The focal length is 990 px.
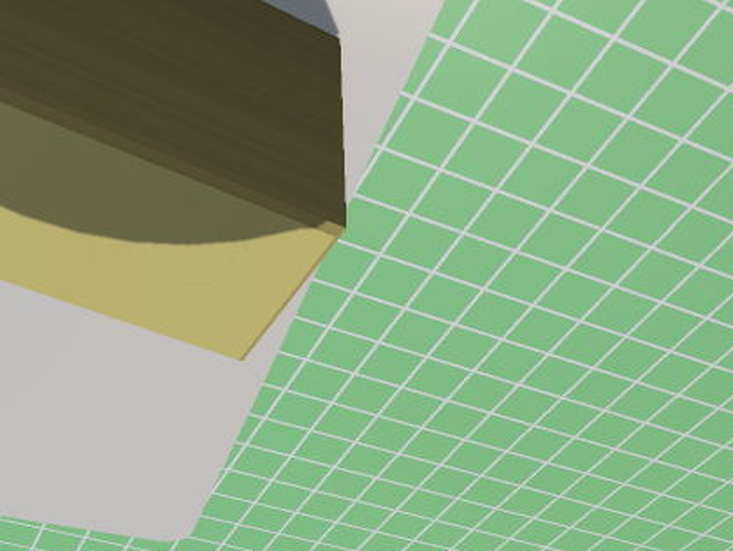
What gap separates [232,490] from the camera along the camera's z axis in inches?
12.62

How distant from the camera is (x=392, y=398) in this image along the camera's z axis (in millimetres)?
288

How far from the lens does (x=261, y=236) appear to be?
15.8cm

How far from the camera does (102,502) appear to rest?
1.055ft

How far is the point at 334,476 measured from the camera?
316 mm

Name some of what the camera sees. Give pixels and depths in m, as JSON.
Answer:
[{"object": "block", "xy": [127, 136], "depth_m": 0.145}]

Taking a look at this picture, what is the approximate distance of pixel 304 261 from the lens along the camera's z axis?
16.2 cm
